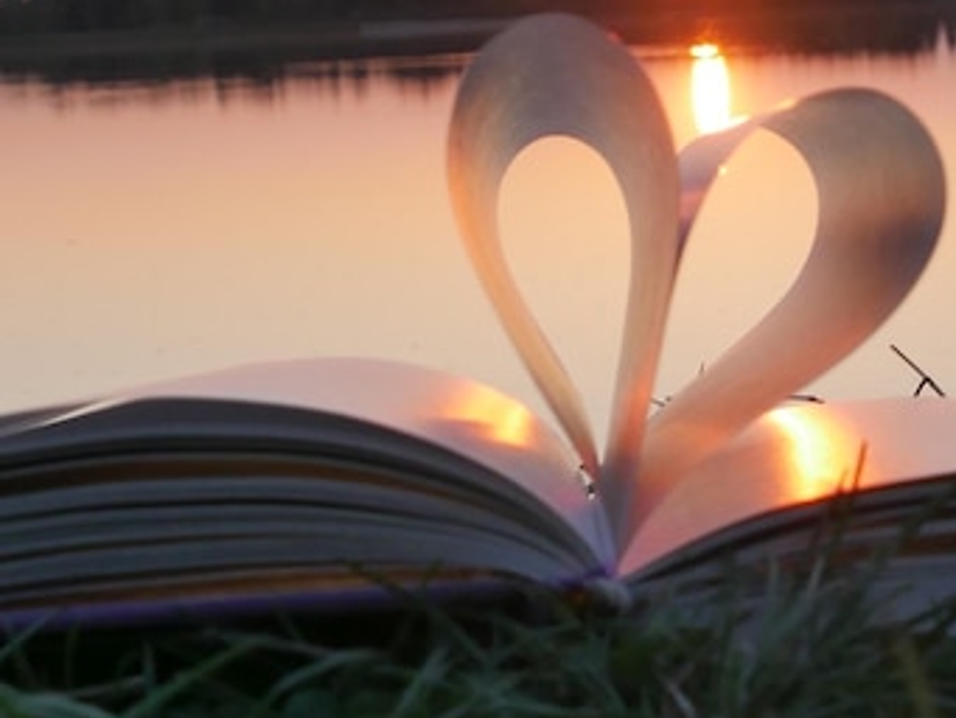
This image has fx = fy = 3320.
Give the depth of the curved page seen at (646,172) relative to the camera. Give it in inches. 21.8
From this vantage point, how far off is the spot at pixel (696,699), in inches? 18.9
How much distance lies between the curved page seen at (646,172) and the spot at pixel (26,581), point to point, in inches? 4.8
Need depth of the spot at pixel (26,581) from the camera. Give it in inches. 20.4
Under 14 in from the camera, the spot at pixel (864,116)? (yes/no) no
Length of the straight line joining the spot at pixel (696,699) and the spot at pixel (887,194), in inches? 4.3
